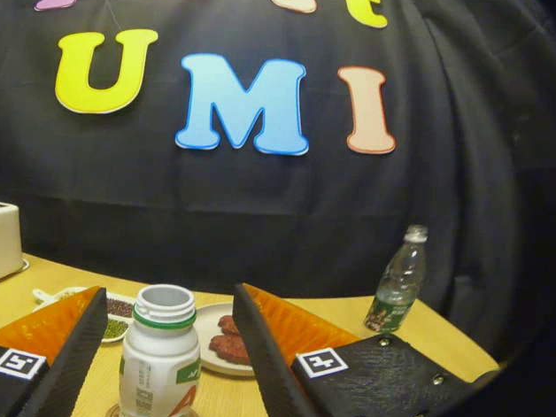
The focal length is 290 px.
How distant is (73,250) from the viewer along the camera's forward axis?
26.82 inches

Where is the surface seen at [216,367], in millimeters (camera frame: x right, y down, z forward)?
(-54, 228, 306)

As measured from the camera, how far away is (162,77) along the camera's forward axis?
67.3cm

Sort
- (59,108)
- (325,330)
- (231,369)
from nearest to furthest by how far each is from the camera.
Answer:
(325,330) → (231,369) → (59,108)

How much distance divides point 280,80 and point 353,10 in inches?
18.92

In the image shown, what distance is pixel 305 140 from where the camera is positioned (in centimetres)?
75.9

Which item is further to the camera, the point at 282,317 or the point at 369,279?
the point at 369,279

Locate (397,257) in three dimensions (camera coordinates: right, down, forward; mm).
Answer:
(169, 77, 368)

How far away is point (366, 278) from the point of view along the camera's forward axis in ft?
2.723

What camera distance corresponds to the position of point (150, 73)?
26.21 inches

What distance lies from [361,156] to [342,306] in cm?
45.1

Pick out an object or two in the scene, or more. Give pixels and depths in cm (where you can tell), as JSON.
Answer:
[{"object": "small dish", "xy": [126, 321]}, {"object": "plate", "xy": [212, 329], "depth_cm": 41.9}, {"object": "clear water bottle", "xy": [397, 281]}]

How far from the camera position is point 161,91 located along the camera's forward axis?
677 mm

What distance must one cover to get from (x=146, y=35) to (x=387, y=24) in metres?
0.847

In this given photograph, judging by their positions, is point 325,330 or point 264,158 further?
point 264,158

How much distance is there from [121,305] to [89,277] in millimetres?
175

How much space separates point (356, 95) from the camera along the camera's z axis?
776 millimetres

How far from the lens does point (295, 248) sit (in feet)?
2.564
